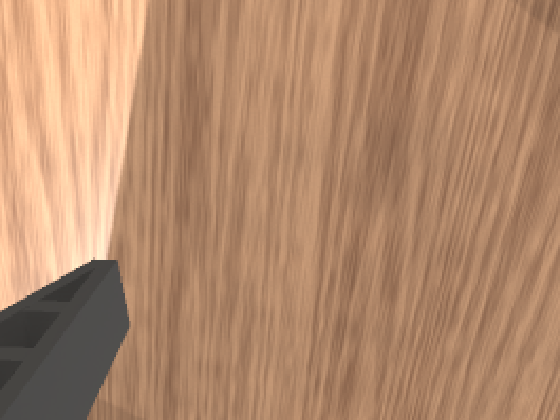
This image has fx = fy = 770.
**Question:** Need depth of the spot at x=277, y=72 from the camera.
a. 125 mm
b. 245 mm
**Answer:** b.

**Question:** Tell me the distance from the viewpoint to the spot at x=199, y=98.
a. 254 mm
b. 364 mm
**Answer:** a.

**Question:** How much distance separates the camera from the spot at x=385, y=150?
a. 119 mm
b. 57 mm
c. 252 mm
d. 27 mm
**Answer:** c.

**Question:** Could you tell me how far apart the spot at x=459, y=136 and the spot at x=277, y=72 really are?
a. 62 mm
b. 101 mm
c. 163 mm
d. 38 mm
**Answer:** a.

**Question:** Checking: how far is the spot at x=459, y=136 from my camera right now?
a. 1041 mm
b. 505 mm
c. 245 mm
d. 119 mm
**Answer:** c.

